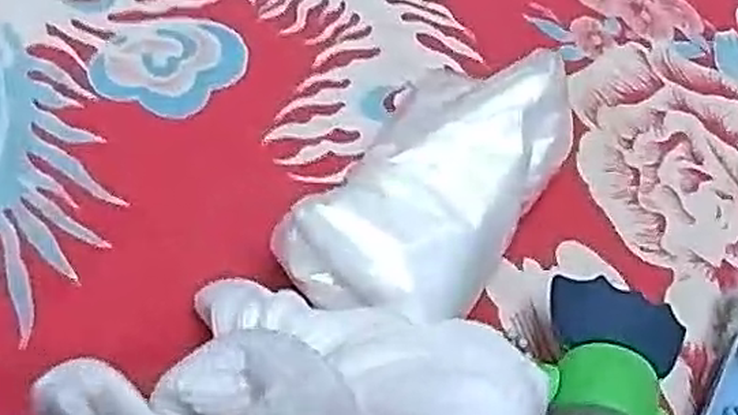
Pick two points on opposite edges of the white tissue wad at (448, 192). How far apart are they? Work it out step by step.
Actual size ≈ 3.4 cm
Opposite edges: (382, 127), (506, 249)
Size in pixels = √((506 − 382)² + (249 − 127)²) = 174 px
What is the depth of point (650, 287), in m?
0.182
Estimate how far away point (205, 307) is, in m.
0.150
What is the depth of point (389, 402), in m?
0.111
